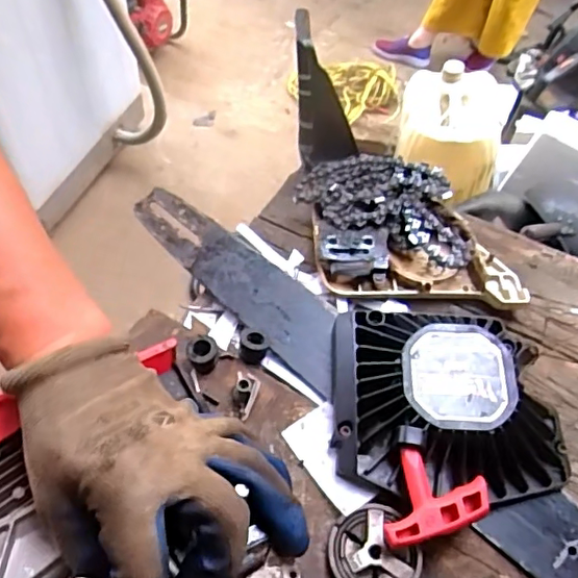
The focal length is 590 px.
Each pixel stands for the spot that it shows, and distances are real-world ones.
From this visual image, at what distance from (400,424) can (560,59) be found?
137.1 centimetres

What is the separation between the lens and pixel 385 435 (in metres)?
0.435

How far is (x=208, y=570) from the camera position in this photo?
27.0cm

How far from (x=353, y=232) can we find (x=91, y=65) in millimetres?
1200

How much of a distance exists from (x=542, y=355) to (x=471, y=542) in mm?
177

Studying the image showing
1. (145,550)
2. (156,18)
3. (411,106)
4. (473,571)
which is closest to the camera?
(145,550)

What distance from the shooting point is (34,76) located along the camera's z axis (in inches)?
58.48

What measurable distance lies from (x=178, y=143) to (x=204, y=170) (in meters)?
0.147

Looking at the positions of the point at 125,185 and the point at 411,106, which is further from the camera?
the point at 125,185

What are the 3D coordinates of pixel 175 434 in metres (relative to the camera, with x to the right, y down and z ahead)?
(-0.055, 0.071, 0.286)

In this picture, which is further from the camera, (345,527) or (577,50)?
(577,50)

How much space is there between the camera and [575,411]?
492 mm

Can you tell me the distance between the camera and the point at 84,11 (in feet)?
4.568

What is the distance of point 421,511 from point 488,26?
84.43 inches

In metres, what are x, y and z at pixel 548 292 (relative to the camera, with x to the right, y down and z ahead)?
(0.244, 0.003, 0.558)

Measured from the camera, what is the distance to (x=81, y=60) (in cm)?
147.8

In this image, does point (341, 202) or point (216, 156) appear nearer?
point (341, 202)

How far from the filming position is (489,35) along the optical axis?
216.4 centimetres

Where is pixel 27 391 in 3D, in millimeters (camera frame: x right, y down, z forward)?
(-127, 50, 285)

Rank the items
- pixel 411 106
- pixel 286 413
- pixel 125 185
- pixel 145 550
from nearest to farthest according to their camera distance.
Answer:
pixel 145 550
pixel 286 413
pixel 411 106
pixel 125 185

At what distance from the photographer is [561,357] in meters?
0.513

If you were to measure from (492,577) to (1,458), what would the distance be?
0.334 meters

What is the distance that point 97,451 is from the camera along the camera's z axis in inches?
10.37
